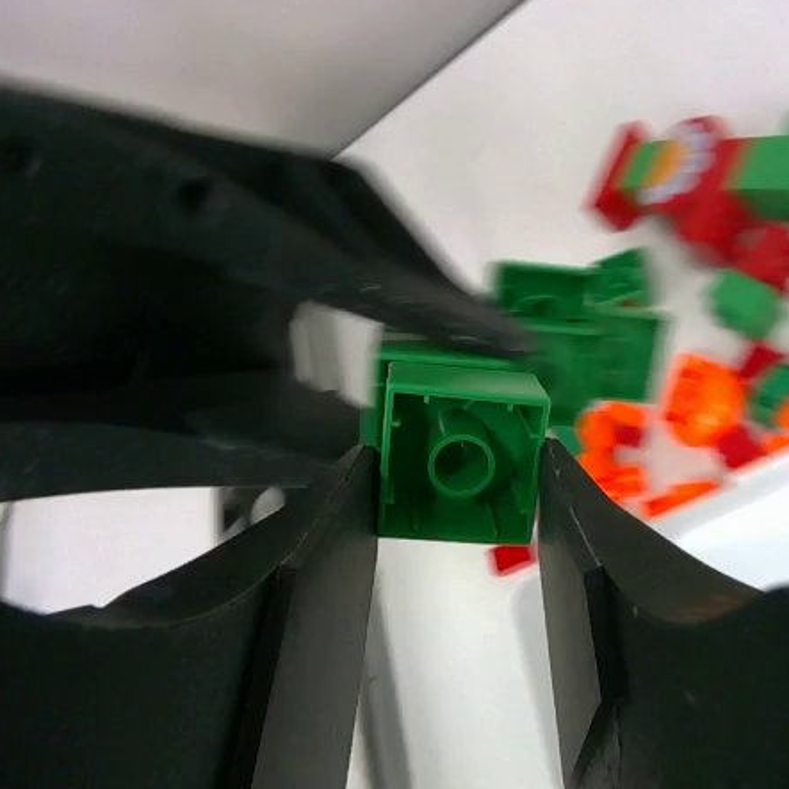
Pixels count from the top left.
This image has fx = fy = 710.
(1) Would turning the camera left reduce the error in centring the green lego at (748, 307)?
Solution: no
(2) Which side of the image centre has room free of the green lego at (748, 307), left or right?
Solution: left
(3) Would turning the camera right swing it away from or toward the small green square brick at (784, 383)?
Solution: toward
